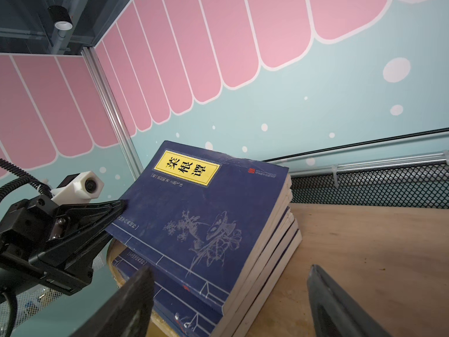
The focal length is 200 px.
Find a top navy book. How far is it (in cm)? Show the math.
Location: (201, 199)
Edge pixels: (163, 271), (222, 153)
Apparent size = √((222 - 163)² + (271 - 153)²) = 132 px
Actual size ≈ 12.2 cm
Depth = focal length × actual size / apparent size = 200 × 12.2 / 132 = 18.5 cm
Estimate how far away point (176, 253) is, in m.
0.17
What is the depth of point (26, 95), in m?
0.58
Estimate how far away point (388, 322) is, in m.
0.12
